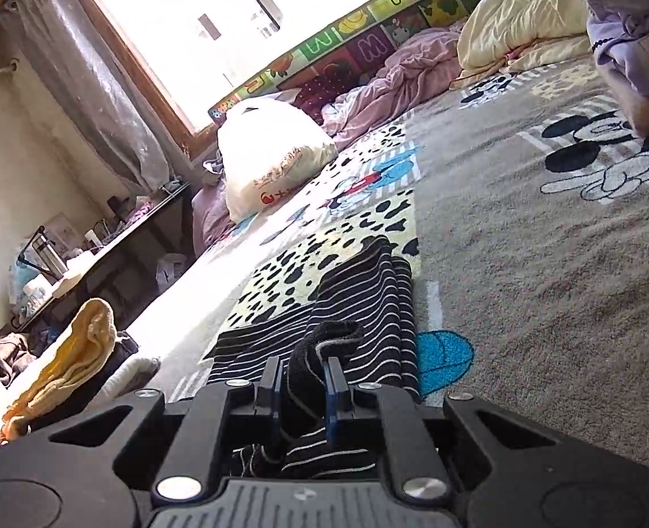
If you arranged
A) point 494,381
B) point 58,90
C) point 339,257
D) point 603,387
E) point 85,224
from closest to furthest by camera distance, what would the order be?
1. point 603,387
2. point 494,381
3. point 339,257
4. point 58,90
5. point 85,224

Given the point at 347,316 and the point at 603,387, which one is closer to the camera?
the point at 603,387

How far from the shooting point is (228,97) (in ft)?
5.680

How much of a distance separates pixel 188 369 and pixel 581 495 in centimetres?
52.3

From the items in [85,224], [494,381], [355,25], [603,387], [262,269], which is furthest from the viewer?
[85,224]

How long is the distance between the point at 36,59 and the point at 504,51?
226.2 centimetres

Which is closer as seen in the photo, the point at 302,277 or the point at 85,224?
the point at 302,277

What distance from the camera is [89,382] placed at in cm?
51.7

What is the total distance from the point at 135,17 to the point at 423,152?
1826 millimetres

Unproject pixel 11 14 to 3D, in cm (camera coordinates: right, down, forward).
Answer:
(-180.8, -148.5, 160.4)

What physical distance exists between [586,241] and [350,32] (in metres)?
1.553

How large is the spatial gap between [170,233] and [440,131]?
1.760m

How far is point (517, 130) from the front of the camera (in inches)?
21.24

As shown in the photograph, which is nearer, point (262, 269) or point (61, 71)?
point (262, 269)

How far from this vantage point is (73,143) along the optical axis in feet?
6.583

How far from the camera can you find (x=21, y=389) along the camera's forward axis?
478mm

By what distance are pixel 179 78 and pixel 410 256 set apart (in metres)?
1.859

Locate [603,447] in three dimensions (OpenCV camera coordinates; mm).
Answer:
(132, 84, 150)

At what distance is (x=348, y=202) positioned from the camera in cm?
71.1

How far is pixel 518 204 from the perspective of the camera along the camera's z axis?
0.381 metres

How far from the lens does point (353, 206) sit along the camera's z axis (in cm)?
68.7

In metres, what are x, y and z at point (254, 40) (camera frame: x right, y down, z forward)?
(-0.310, -1.029, 1.714)

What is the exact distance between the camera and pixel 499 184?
1.430 feet
